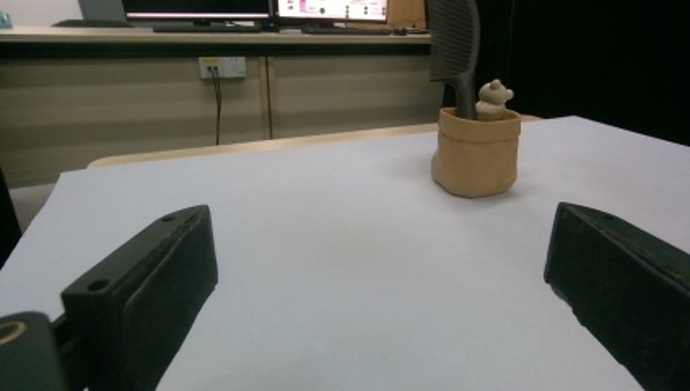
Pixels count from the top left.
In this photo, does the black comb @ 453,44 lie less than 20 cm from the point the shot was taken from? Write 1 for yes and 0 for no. 0
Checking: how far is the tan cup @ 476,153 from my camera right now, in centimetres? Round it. 33
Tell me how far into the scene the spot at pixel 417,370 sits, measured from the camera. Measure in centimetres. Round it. 18
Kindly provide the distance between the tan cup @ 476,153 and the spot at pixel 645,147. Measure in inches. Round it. 15
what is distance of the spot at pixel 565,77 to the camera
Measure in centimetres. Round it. 125
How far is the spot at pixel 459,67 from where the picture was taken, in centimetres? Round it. 36
